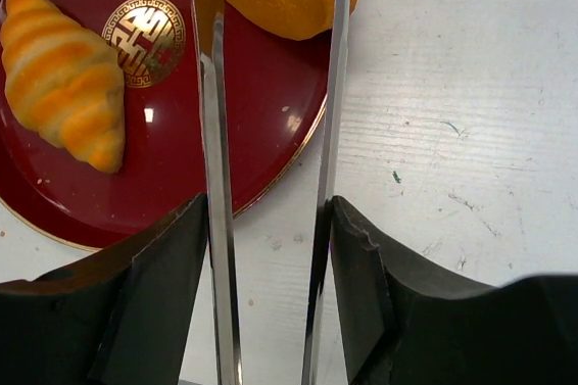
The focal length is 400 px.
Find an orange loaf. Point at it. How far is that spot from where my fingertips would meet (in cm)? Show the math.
Where the fingertips would meet: at (268, 205), depth ≈ 14.9 cm
Orange loaf: at (63, 73), depth ≈ 25.3 cm
Ahead = object depth − fingertip depth = 25.3 − 14.9 = 10.4 cm
Right of the fingertips ≈ -13.5 cm
Down from the fingertips ≈ -7.3 cm
Straight-line distance = √(ahead² + right² + down²) = √(10.4² + (-13.5)² + (-7.3)²) = 18.5 cm
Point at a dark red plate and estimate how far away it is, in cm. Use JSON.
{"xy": [84, 206], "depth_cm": 29.5}
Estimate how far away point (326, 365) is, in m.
0.251
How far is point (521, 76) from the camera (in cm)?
23.9
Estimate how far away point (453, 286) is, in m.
0.070
